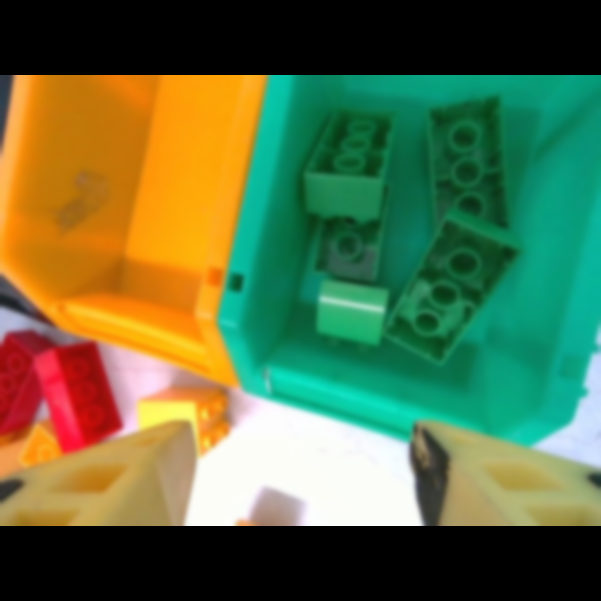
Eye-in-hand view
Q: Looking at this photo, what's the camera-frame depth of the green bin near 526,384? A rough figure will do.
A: roughly 13 centimetres
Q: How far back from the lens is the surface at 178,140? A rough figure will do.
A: roughly 23 centimetres
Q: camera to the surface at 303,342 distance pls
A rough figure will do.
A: roughly 21 centimetres
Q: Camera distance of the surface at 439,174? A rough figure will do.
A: roughly 17 centimetres
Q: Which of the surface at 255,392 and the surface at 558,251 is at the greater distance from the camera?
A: the surface at 255,392
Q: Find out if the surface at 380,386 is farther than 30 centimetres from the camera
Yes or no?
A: no
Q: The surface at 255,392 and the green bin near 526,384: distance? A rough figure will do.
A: roughly 11 centimetres
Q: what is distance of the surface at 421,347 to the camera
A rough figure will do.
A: roughly 17 centimetres
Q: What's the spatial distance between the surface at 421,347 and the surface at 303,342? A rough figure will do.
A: roughly 6 centimetres
